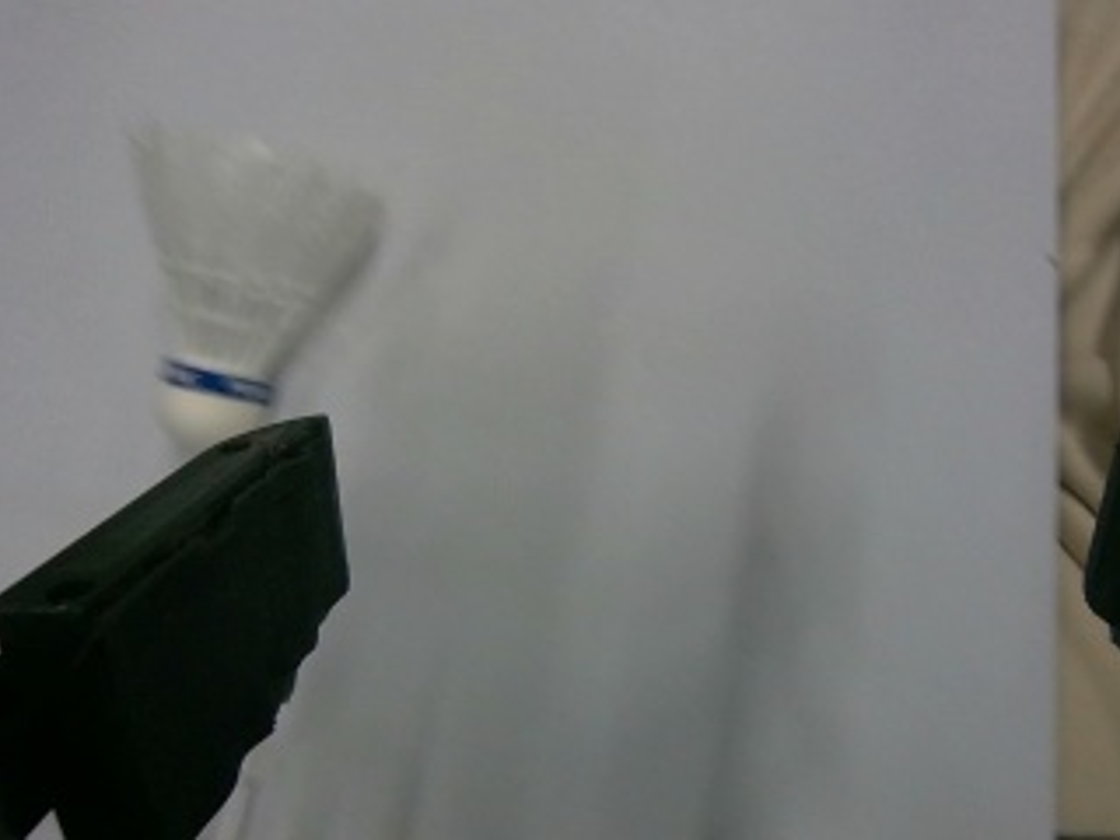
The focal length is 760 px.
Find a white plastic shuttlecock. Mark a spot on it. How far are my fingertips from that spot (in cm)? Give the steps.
Where the fingertips would meet: pixel (709, 470), depth ≈ 11.4 cm
White plastic shuttlecock: pixel (264, 225), depth ≈ 18.8 cm
Forward = object depth - fingertip depth = 18.8 - 11.4 = 7.4 cm
Right of the fingertips ≈ -10.4 cm
Down from the fingertips ≈ -5.6 cm
Total distance = sqrt(forward^2 + right^2 + down^2) = sqrt(7.4^2 + (-10.4)^2 + (-5.6)^2) = 13.9 cm
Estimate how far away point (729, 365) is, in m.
0.214
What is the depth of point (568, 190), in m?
0.236
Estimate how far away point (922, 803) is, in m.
0.177
